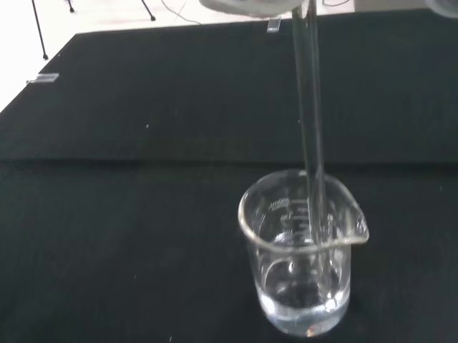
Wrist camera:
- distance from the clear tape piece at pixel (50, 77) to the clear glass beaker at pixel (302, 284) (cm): 53.3
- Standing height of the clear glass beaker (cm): 10.1
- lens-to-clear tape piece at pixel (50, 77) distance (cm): 64.4
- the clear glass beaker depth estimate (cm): 25.9
